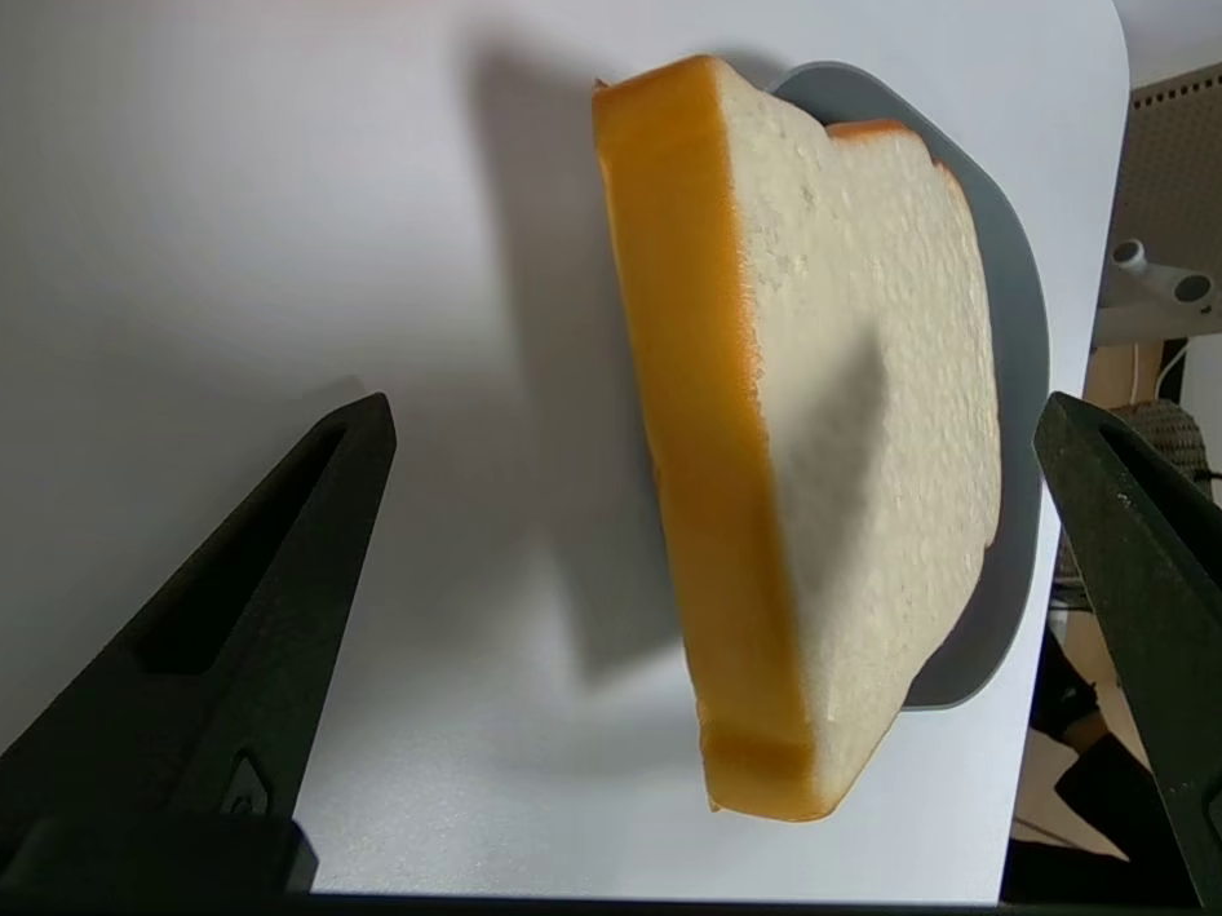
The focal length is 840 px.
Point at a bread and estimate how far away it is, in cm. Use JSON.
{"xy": [879, 412], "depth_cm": 14.6}
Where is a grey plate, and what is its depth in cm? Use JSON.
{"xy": [1027, 323], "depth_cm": 24.1}
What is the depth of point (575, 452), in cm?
16.1
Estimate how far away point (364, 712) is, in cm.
13.2
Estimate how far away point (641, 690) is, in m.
0.17
